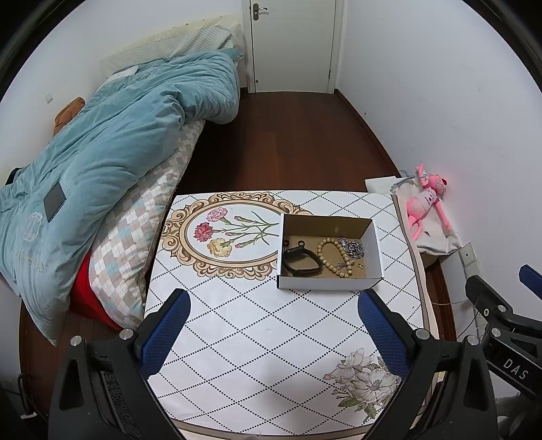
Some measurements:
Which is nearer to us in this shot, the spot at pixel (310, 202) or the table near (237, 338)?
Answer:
table near (237, 338)
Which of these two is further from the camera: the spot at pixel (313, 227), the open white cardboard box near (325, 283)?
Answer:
spot at pixel (313, 227)
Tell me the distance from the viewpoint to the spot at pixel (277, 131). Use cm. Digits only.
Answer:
138.5
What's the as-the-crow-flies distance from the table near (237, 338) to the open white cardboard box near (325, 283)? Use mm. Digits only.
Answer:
177
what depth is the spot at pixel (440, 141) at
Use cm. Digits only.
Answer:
64.0
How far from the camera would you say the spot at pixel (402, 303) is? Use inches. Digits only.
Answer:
13.4
